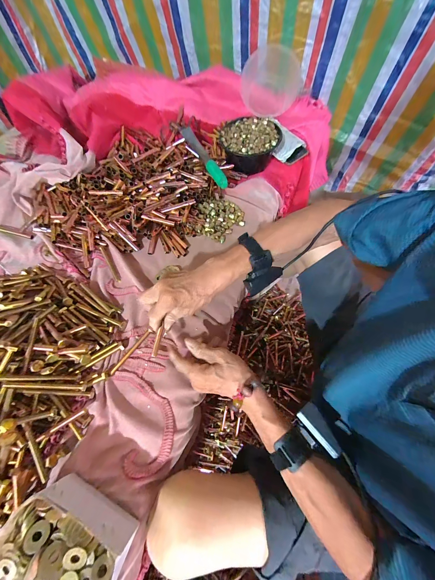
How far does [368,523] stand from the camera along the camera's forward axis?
0.244 meters

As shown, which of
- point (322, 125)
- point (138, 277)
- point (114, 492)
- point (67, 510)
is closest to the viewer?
point (67, 510)

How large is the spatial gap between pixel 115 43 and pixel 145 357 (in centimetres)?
107.1

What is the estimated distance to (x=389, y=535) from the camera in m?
0.236

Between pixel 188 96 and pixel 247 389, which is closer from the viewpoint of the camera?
pixel 247 389

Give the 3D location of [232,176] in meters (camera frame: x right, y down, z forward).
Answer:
(0.043, -0.327, 0.622)

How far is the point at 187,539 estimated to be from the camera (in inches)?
10.58

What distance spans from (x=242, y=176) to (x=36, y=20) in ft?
2.991

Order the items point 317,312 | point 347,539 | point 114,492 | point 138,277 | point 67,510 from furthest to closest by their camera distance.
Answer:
point 317,312
point 138,277
point 114,492
point 67,510
point 347,539

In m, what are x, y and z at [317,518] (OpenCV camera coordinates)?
(0.116, 0.268, 0.253)

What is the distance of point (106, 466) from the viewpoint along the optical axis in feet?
1.089

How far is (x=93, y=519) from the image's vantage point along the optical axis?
26.6 cm

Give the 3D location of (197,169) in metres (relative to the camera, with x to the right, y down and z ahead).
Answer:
(-0.054, -0.325, 0.584)

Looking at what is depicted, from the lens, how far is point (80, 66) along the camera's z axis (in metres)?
0.858

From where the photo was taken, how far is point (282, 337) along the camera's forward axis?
0.780 meters

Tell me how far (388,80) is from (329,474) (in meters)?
0.945

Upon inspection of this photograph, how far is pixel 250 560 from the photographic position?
28.5 centimetres

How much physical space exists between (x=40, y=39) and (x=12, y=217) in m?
0.701

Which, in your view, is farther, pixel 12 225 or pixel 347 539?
pixel 12 225

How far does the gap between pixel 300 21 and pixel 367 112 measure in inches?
12.44

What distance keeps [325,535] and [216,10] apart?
111.8 cm

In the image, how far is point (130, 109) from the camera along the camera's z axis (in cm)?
73.2

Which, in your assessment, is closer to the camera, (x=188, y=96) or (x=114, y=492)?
(x=114, y=492)
